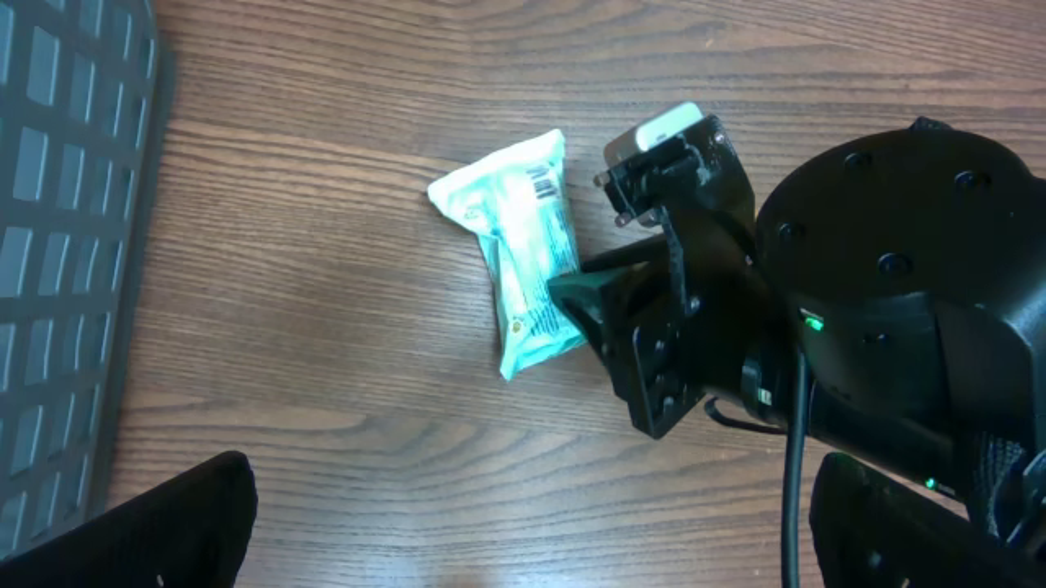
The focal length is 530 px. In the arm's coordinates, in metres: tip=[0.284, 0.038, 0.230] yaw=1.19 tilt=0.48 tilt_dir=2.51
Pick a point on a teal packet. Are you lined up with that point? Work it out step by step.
Teal packet: pixel (499, 196)
Spot straight below the gripper: (474, 352)
Gap right in the picture ≈ 0.013 m
Gap up in the picture ≈ 0.092 m
Picture right, in the arm's axes = (cos(yaw), sin(yaw)) = (cos(1.19), sin(1.19)) = (0.372, 0.928)
Picture up, in the arm's axes = (-sin(yaw), cos(yaw)) = (-0.928, 0.372)
Move = gap right · picture right + gap up · picture up = 0.013 · (0.372, 0.928) + 0.092 · (-0.928, 0.372) = (-0.081, 0.046) m
Target = tip + move = (0.284, 0.038) + (-0.081, 0.046) = (0.203, 0.084) m
Length of the move = √((-0.081)² + 0.046²) = 0.093 m
Lined up (within 0.02 m)? 0.093 ≥ 0.02, so no
